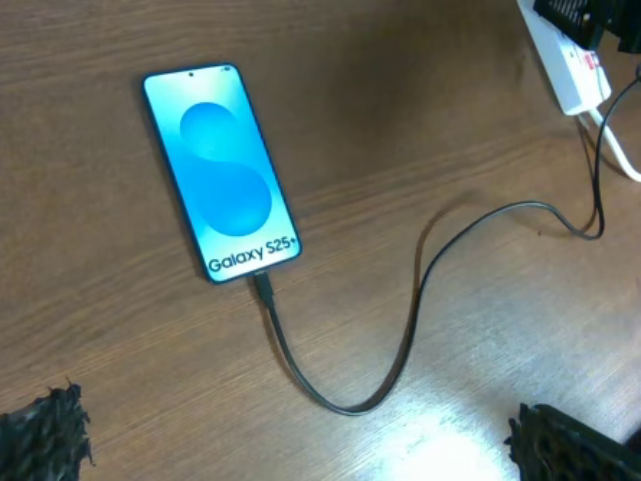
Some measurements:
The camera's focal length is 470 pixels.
In this image, is the phone at (238, 215) narrower than 6 in? (yes/no) yes
Whats the length of the phone at (238, 215) 6.2 in
